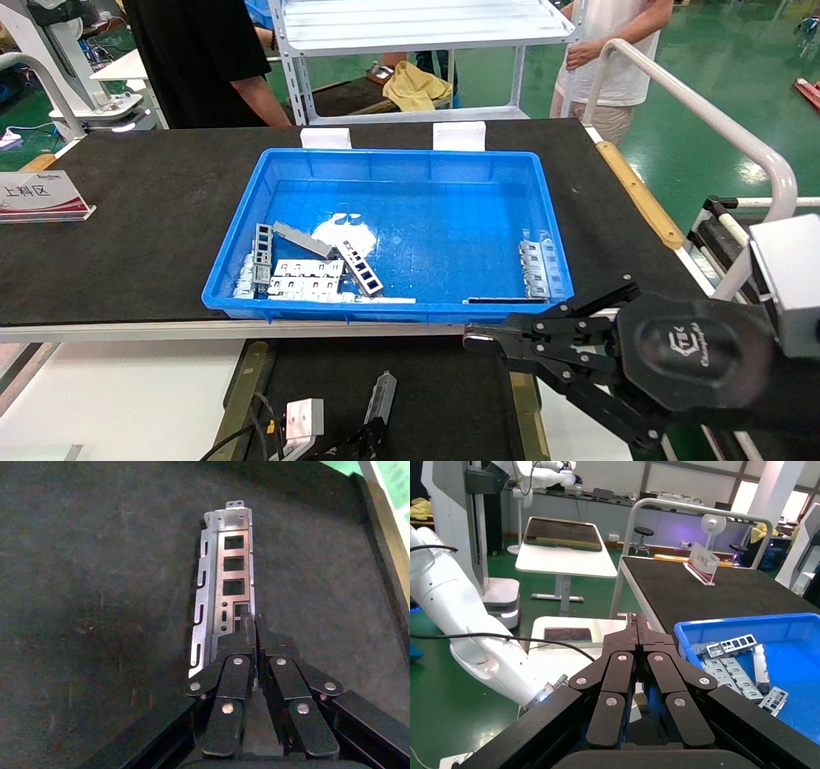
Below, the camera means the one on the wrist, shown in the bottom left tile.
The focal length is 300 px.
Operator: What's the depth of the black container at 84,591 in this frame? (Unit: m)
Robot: 0.161 metres
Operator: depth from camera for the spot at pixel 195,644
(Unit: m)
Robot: 0.172 metres
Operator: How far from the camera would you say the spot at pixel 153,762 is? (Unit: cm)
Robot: 8.8 centimetres
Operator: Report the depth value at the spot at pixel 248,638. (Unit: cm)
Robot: 14.4 centimetres
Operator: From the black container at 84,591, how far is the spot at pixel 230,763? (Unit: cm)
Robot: 12.4 centimetres
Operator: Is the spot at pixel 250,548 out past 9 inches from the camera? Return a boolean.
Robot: False
